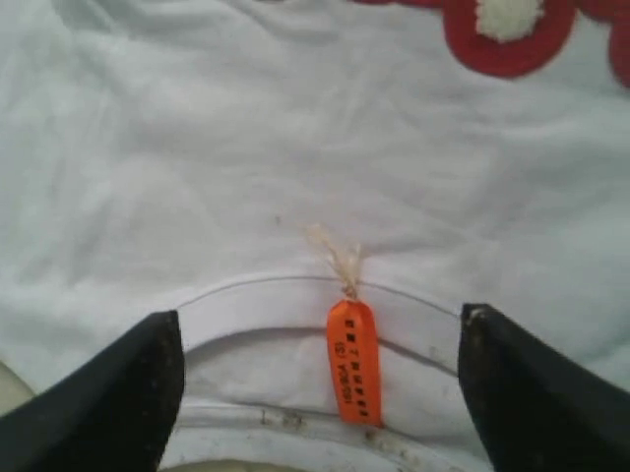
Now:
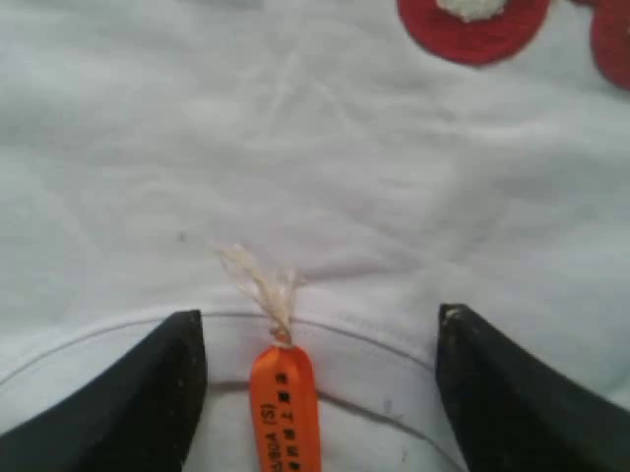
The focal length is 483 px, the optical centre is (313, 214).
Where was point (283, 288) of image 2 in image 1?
[351, 258]
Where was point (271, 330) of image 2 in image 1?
[342, 289]
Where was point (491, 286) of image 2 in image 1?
[521, 259]
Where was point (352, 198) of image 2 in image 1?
[406, 187]
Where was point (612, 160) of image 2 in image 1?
[628, 155]
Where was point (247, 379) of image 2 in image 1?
[325, 325]
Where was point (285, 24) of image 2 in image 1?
[354, 52]
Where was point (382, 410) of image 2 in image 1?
[428, 354]
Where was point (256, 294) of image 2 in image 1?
[332, 262]
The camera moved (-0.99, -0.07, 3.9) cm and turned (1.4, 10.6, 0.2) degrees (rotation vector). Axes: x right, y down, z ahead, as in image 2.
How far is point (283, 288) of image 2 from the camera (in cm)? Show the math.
Match in image 1: (351, 258)
Lens distortion: small
Corrected for the turn = (351, 258) rotated by (-1.4, -10.6, -0.2) degrees = (262, 270)
Disparity in x = 262 − 283 = -21 px
Pixels from centre = 262 − 313 = -51 px
Depth = (focal length × move right − pixels from centre × move ahead) / disparity = (483 × (-0.99) − (-51) × 3.9) / (-21) = (-478.17 − (-198.9)) / (-21) = -279.27 / (-21) = 13.3 cm
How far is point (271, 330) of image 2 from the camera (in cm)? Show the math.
Match in image 1: (342, 289)
Lens distortion: small
Corrected for the turn = (342, 289) rotated by (-1.4, -10.6, -0.2) degrees = (253, 302)
Disparity in y = 302 − 330 = -28 px
Pixels from centre = 302 − 214 = 88 px
Depth = (focal length × move down − pixels from centre × move ahead) / disparity = (483 × (-0.07) − 88 × 3.9) / (-28) = (-33.81 − 343.2) / (-28) = -377.01 / (-28) = 13.5 cm
